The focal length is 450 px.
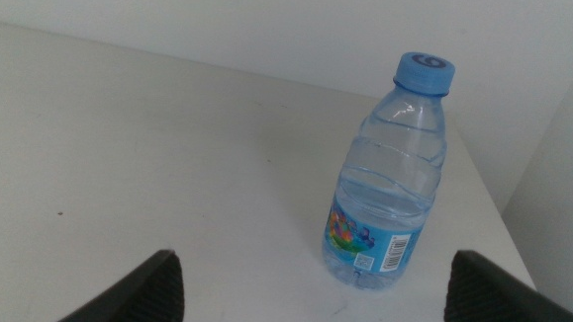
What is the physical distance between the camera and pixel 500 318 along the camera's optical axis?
91 millimetres

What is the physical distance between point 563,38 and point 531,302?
22.74 inches

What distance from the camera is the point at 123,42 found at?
62.9 cm

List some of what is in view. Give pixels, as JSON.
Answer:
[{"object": "small clear water bottle", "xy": [389, 180]}]

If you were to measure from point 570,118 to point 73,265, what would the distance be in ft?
1.904

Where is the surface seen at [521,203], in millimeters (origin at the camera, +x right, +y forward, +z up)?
(338, 643, -62)

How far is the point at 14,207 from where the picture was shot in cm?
32.7

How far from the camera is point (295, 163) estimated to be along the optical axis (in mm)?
446

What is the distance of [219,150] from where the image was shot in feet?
1.438

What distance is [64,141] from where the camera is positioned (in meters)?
0.404

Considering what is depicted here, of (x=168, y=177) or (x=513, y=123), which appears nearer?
(x=168, y=177)

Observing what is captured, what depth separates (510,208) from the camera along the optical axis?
0.670m

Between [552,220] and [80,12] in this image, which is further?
[80,12]

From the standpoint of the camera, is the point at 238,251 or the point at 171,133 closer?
the point at 238,251

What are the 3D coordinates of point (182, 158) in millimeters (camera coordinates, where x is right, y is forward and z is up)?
(-96, 416, 2)

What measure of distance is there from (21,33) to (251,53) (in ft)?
0.951

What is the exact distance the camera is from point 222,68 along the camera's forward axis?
1.994ft

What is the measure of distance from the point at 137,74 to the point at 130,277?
48.3cm
